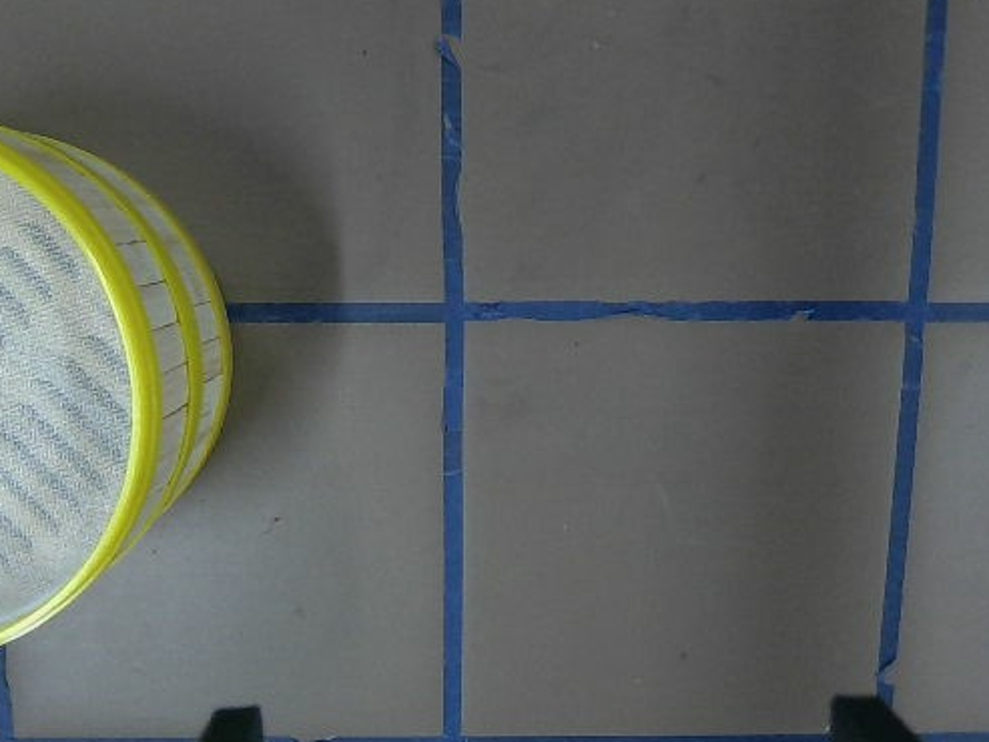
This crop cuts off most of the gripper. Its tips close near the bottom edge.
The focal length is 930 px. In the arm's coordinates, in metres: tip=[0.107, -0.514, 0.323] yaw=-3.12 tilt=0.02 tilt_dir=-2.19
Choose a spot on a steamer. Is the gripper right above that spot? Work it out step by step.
Steamer: pixel (127, 446)
Spot straight below the gripper: (489, 438)
Gap right in the picture ≈ -0.153 m
Gap up in the picture ≈ 0.014 m
Picture right, in the arm's axes = (cos(yaw), sin(yaw)) = (cos(-3.12), sin(-3.12)) = (-1.000, -0.022)
Picture up, in the arm's axes = (-sin(yaw), cos(yaw)) = (0.022, -1.000)
Move = gap right × picture right + gap up × picture up = -0.153 × (-1.000, -0.022) + 0.014 × (0.022, -1.000) = (0.153, -0.011) m
New position = tip + move = (0.107, -0.514) + (0.153, -0.011) = (0.260, -0.525) m
Distance to move = √(0.153² + (-0.011)²) = 0.153 m
Lined up (within 0.02 m)? 0.153 ≥ 0.02, so no
